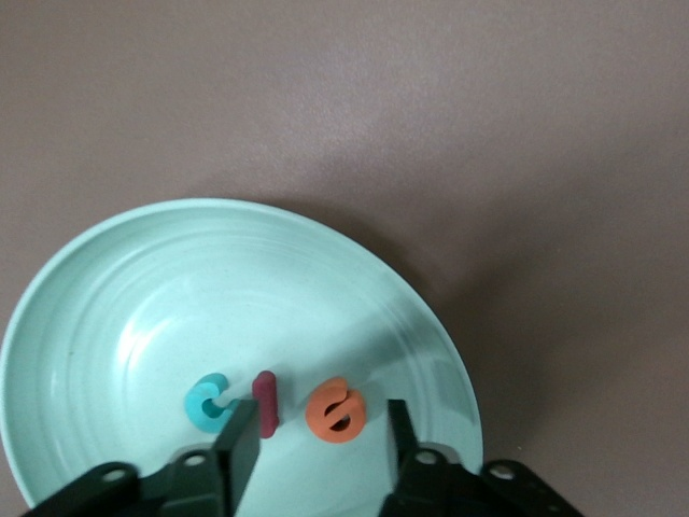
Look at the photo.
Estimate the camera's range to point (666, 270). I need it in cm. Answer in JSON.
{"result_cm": 15.8}
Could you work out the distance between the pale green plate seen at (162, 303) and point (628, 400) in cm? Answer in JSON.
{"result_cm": 19.6}
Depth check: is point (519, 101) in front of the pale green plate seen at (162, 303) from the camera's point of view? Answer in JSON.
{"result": true}
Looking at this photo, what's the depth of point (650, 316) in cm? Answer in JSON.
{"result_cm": 16.2}
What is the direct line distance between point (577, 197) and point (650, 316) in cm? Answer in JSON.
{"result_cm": 5.6}
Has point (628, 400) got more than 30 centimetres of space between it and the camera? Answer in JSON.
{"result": false}
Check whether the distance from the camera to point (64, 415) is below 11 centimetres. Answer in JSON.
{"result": false}
